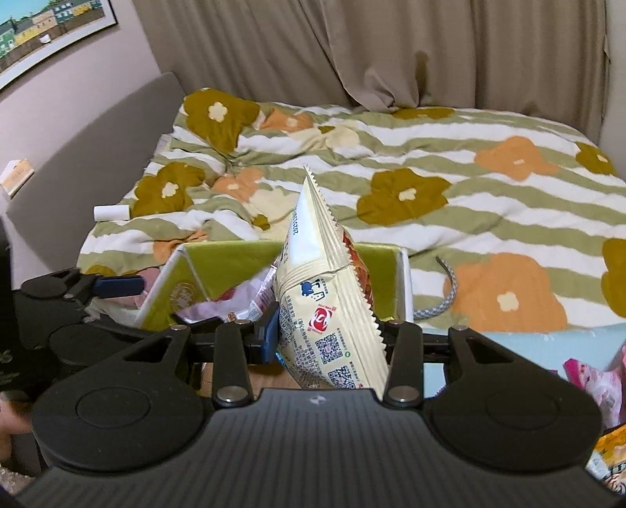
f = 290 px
Compare the spot at (491, 39) with the spot at (309, 364): which one is closer to the camera? Answer: The spot at (309, 364)
Compare the spot at (271, 66) with the spot at (378, 160): which one is closer to the camera? Answer: The spot at (378, 160)
Compare the spot at (561, 250) with the spot at (114, 161): which one is closer to the camera? Answer: The spot at (561, 250)
Report the point-to-point distance between the spot at (561, 250) and the spot at (309, 364). Answer: 68.3 centimetres
How far does the spot at (491, 39) sit from the spot at (114, 161)? Answer: 159.0 centimetres
how far apart the spot at (378, 160) and the spot at (310, 41) Answer: 64.3 centimetres
Quick one: depth of the spot at (310, 41)? Answer: 100.1 centimetres
